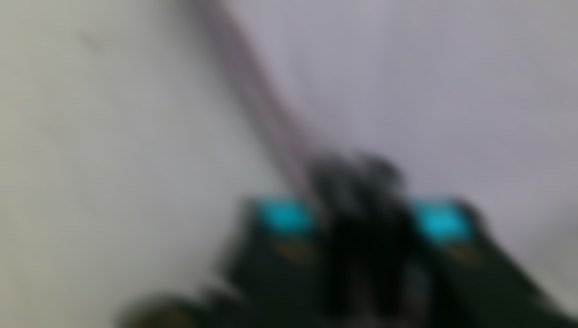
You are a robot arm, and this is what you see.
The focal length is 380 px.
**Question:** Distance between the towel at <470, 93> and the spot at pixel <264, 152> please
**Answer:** ~9.7 centimeters

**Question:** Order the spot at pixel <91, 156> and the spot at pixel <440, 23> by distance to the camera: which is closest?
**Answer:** the spot at pixel <91, 156>

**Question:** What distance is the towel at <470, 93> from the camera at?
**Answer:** ~16.1 centimeters

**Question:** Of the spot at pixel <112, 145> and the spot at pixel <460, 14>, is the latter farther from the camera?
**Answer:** yep

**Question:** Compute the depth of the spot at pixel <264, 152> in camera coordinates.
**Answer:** ~13.0 centimeters

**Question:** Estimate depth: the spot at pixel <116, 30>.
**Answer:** ~15.9 centimeters

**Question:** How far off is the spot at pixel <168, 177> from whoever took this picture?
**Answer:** ~12.5 centimeters

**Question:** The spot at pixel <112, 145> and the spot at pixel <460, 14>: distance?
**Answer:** ~17.3 centimeters

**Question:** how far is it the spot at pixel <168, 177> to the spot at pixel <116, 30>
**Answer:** ~7.5 centimeters

